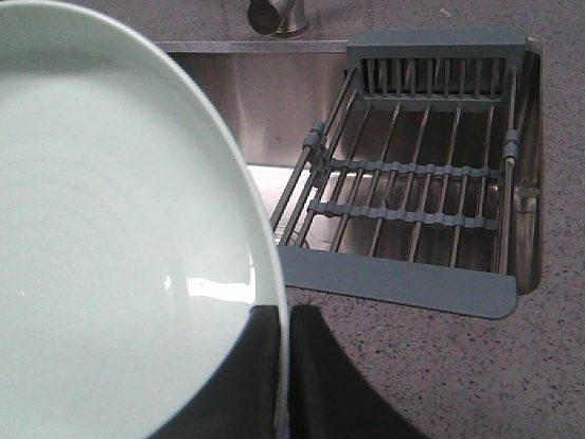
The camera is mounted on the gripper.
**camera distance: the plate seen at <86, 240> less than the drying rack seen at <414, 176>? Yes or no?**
yes

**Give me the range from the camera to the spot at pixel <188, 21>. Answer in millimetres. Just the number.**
742

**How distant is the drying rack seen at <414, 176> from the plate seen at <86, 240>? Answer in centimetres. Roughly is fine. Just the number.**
43

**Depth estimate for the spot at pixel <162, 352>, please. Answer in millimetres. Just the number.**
145

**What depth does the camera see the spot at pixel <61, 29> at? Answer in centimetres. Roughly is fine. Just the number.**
15

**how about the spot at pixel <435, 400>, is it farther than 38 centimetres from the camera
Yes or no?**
no

